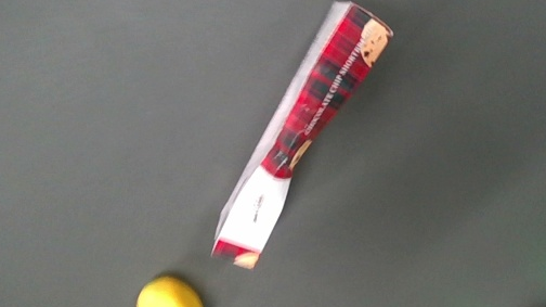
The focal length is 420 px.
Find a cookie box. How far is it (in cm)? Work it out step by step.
Location: (309, 125)
Edges: (230, 257), (367, 11)
Size in the image = √((367 - 230)² + (257 - 11)²) = 282 px
True size ≈ 27.0 cm
Depth = focal length · true size / size in the image = 420 · 27.0 / 282 = 40.2 cm
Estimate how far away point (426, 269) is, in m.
0.55
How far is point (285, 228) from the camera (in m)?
0.49
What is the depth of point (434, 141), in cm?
47.7
